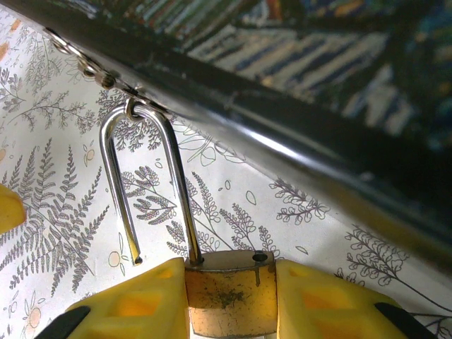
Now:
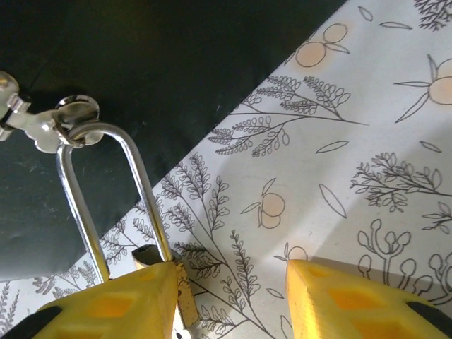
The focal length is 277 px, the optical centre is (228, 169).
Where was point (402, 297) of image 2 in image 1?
on the gripper
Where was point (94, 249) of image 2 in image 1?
moved
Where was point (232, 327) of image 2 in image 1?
out of view
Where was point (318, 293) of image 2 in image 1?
on the gripper
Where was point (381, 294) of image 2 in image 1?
on the gripper
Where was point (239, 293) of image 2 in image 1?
out of view
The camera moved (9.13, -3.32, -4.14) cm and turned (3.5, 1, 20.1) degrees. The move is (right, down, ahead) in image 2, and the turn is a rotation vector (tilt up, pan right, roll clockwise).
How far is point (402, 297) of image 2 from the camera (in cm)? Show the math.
In image 1: it moves with the camera, so can't triangulate
Depth by eye ≈ 6.5 cm
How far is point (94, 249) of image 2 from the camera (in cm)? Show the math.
In image 1: it moved, so can't triangulate
Depth by eye ≈ 9.0 cm
